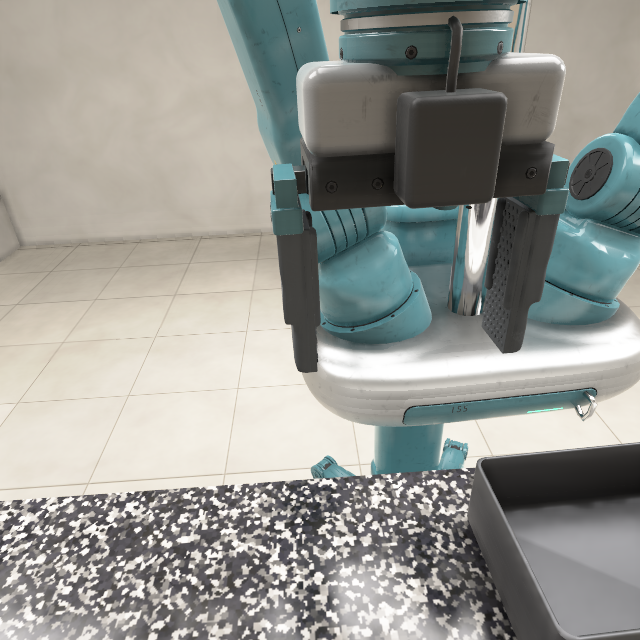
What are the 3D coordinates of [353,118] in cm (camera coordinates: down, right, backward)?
(-7.1, 1.2, -16.7)

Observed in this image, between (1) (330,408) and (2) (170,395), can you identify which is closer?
(1) (330,408)

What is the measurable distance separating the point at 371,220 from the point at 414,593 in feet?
1.283

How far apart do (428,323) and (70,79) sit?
3.275 meters

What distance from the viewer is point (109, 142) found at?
10.424 ft

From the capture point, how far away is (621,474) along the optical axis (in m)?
0.352

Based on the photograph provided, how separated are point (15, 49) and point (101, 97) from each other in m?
0.527

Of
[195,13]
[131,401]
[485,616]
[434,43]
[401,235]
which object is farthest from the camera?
[195,13]

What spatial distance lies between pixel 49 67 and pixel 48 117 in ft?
0.988

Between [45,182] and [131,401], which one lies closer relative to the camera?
[131,401]

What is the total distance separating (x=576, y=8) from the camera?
9.602 ft

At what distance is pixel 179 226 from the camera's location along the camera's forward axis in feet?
11.473

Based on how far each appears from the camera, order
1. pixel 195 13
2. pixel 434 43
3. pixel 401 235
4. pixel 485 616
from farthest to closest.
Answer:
1. pixel 195 13
2. pixel 401 235
3. pixel 485 616
4. pixel 434 43

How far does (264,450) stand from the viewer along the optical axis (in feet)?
5.421

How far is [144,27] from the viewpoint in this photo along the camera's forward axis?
285.8 cm

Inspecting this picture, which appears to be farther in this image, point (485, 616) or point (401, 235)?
point (401, 235)

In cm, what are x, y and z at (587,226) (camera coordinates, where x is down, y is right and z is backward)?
(-12.0, 34.4, -60.6)

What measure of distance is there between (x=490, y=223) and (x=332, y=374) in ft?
0.911

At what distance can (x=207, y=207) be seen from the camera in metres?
3.436

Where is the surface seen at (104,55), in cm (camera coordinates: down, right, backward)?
(-163.8, -133.5, -292.1)

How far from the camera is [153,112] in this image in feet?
10.165

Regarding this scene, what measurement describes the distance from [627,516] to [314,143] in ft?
1.179

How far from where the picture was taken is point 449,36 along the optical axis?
0.495ft
